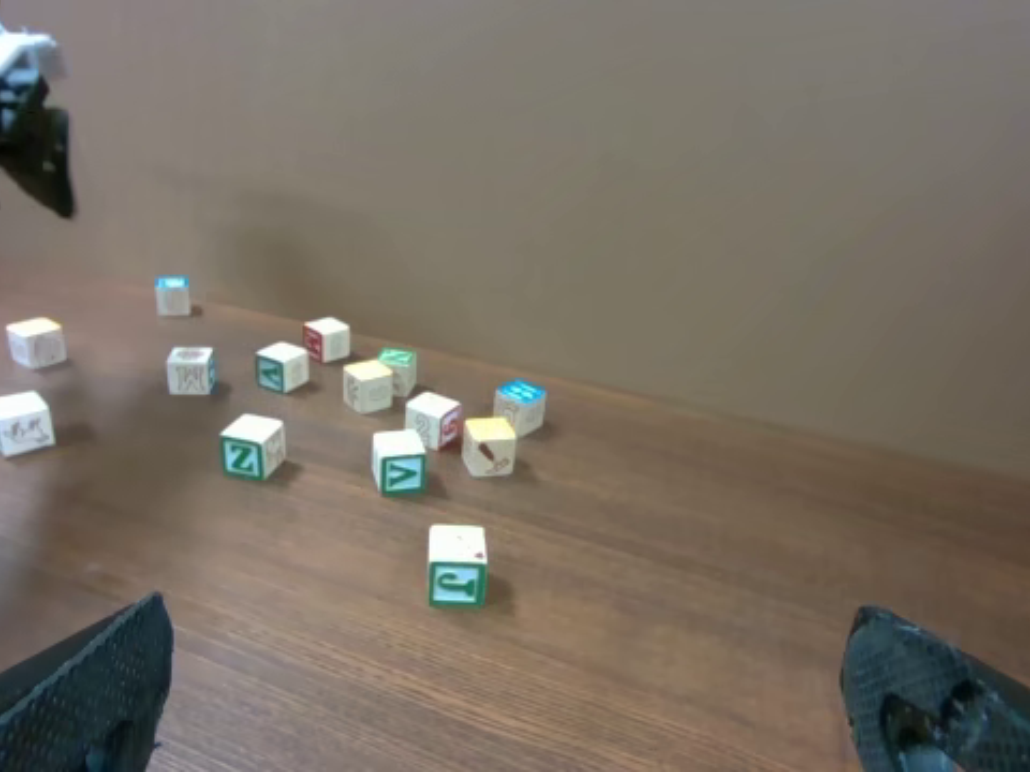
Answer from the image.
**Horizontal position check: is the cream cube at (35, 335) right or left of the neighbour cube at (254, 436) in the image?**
left

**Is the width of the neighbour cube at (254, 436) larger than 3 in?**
nope

